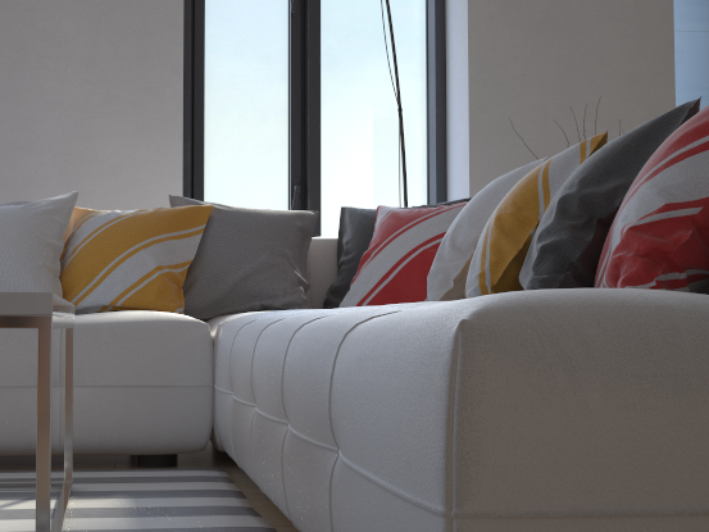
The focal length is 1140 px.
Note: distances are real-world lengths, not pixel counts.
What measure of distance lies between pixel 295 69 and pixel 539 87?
115 cm

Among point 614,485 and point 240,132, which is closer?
point 614,485

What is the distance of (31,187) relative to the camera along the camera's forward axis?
480cm

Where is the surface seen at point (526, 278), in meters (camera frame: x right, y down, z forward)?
(0.36, 0.03, 2.42)

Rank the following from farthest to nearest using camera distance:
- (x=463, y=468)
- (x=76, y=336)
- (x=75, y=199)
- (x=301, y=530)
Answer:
(x=75, y=199)
(x=76, y=336)
(x=301, y=530)
(x=463, y=468)

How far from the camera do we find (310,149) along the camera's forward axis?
542 cm

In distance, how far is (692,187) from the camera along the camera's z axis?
1940mm

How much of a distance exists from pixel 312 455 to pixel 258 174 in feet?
13.0

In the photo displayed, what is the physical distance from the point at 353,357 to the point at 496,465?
0.41 m

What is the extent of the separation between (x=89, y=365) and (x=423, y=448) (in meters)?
2.12

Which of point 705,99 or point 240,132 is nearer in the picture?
point 240,132

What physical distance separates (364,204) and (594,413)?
15.0 feet

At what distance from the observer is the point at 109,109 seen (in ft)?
16.0

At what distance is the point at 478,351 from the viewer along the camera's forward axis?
3.35 feet

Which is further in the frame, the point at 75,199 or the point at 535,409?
the point at 75,199

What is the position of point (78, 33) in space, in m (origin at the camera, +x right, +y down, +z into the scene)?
(-1.20, -1.01, 4.87)

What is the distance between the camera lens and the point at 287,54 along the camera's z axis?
18.2 feet

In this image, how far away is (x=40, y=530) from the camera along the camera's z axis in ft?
5.19

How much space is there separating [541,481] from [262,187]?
4.55 m

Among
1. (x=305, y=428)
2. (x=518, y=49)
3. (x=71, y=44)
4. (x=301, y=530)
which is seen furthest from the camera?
(x=518, y=49)

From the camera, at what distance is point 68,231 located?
154 inches

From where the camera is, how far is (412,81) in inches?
223

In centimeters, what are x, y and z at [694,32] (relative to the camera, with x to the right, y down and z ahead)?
(174, -120, 601)
